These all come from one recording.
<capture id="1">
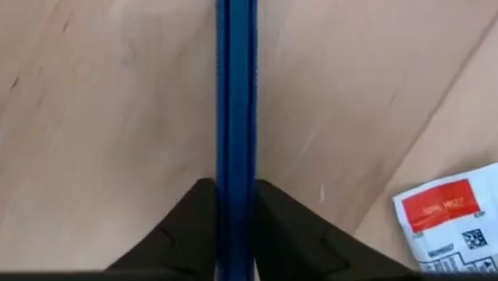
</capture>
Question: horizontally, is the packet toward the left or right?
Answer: right

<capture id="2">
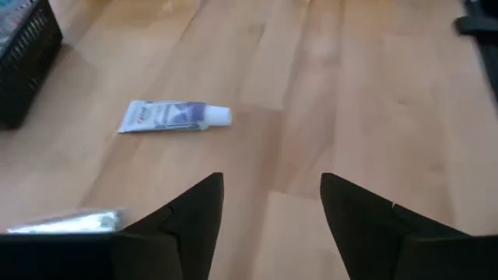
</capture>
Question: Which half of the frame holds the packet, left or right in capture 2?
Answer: left

